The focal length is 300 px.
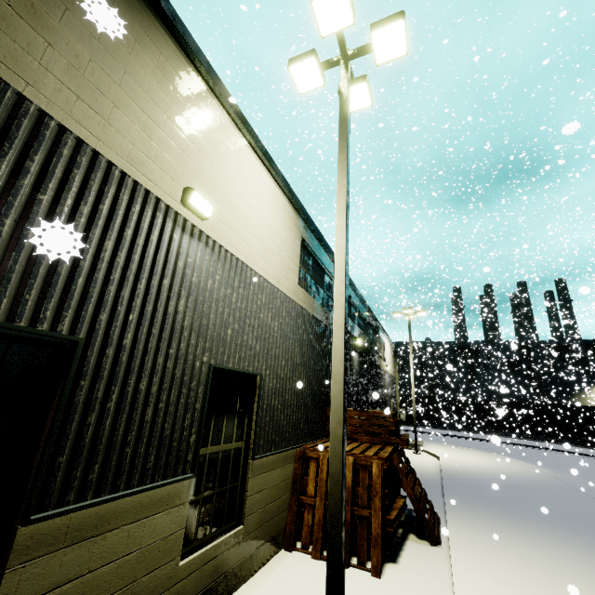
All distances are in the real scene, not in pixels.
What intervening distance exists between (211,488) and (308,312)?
4.90m

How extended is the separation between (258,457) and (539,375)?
62900 mm

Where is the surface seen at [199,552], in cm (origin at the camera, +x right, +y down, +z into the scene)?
(-137, 356, 415)

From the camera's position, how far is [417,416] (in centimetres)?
5794

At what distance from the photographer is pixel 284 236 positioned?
7.43m

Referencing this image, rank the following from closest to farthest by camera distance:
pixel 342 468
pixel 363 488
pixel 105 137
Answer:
1. pixel 105 137
2. pixel 342 468
3. pixel 363 488

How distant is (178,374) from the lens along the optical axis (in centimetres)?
402

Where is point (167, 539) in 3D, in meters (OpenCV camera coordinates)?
(-1.60, 2.99, 3.67)

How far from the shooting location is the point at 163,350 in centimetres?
381

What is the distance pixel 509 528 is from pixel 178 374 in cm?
914

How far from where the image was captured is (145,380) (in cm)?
354

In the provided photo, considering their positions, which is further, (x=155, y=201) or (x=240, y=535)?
(x=240, y=535)

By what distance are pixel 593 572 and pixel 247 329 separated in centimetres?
804

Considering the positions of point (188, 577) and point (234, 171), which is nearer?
point (188, 577)

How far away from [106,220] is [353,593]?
6.68 m

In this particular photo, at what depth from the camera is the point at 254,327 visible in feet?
19.1

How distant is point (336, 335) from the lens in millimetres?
4340

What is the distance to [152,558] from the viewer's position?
3455 millimetres

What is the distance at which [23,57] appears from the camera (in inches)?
105

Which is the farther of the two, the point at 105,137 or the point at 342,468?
the point at 342,468

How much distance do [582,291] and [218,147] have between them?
19.2 feet

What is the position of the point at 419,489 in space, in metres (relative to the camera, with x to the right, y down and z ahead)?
(3.30, 5.19, 8.04)

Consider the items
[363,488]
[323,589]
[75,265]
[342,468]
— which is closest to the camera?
[75,265]
